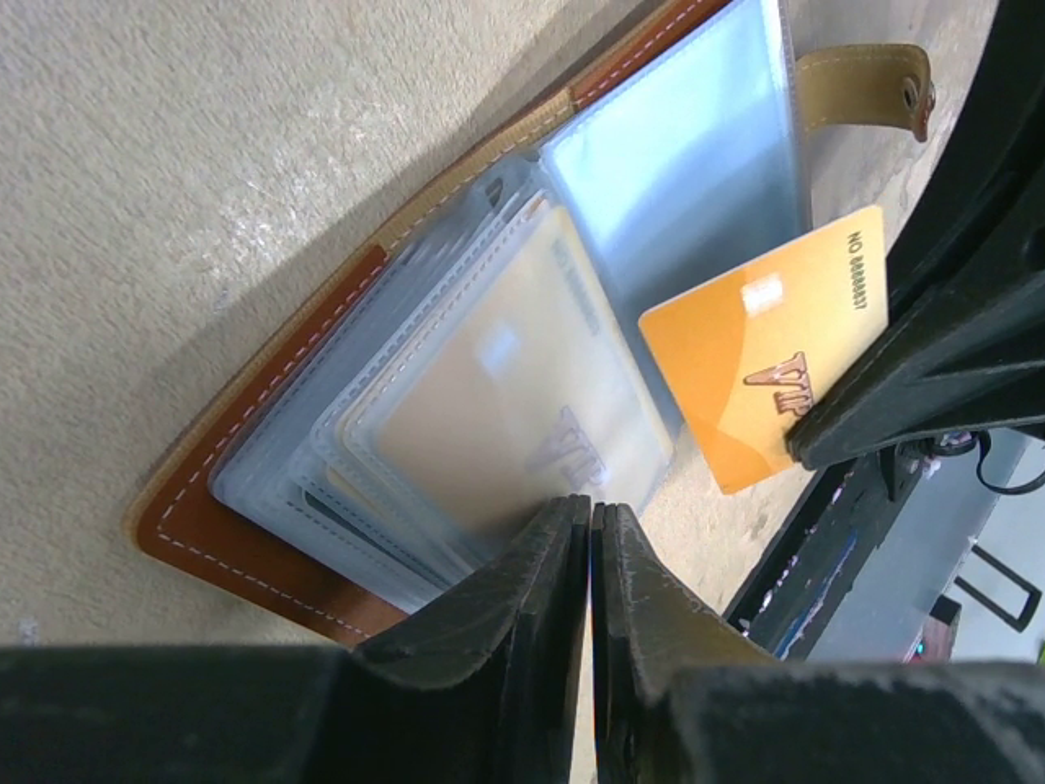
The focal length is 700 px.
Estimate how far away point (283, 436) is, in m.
0.102
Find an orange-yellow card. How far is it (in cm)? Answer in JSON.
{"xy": [763, 334], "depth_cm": 16.0}
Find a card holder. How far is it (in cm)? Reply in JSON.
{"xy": [859, 82], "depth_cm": 17.5}
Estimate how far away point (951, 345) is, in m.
0.164
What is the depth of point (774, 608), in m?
0.360
